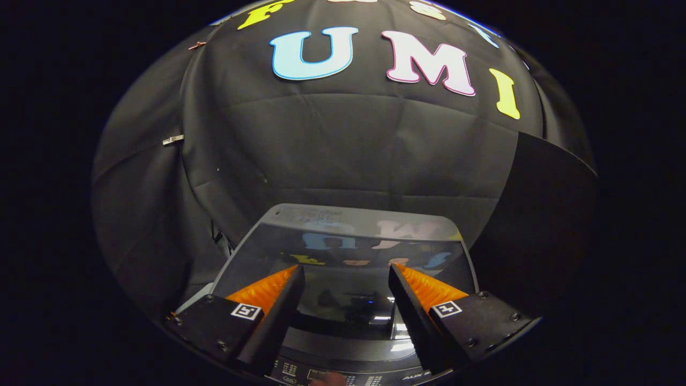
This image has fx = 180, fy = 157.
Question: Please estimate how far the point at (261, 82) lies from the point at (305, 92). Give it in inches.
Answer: Approximately 7.0 inches.

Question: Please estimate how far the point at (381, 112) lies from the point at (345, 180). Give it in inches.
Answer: Approximately 11.3 inches.

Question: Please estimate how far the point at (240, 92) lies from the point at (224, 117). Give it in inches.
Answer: Approximately 5.0 inches.

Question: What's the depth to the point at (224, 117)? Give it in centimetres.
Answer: I'd say 46.5 centimetres.

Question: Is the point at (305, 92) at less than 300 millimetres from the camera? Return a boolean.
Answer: False

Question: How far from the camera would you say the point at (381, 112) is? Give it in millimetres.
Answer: 478 millimetres.

